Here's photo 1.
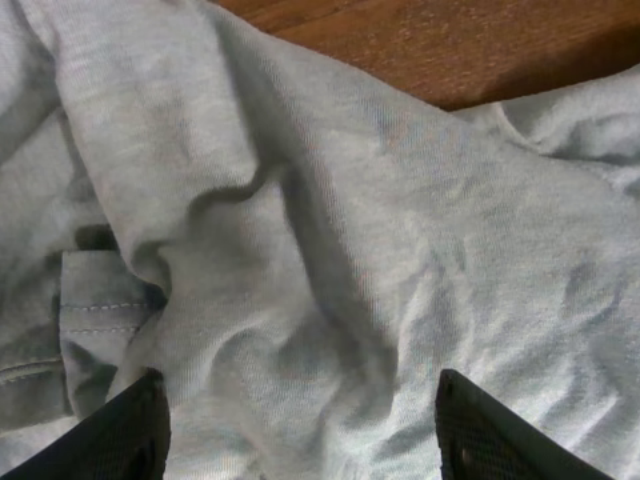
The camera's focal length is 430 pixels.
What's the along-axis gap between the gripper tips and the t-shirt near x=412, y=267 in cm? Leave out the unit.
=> 2.8
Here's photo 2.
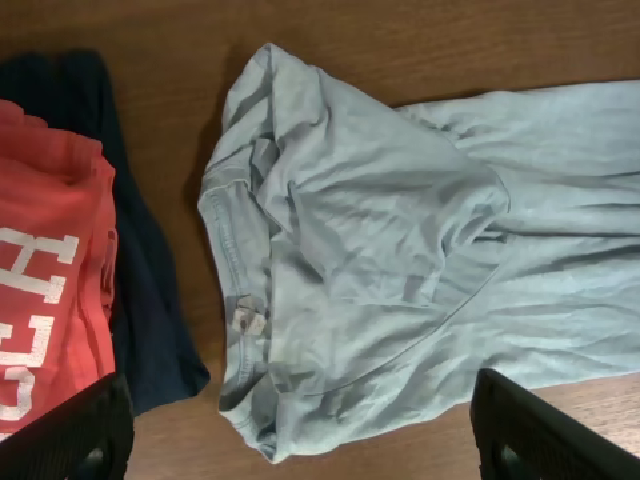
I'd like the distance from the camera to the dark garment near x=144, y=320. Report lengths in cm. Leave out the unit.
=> 28.6
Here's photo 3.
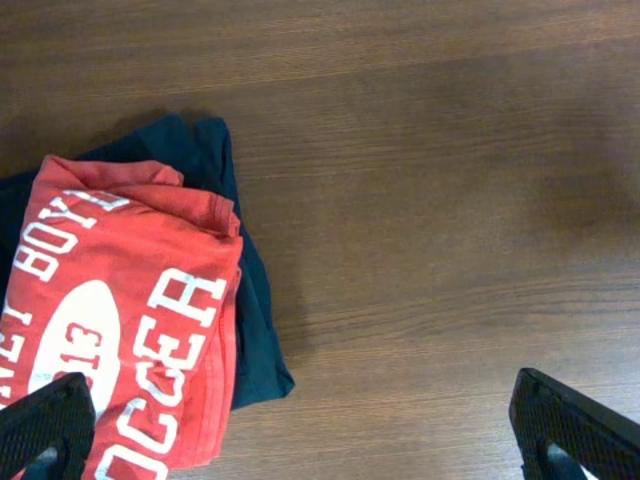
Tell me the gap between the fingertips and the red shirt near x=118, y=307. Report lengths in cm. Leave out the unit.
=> 27.0
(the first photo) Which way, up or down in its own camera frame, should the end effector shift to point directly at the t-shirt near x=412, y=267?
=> up
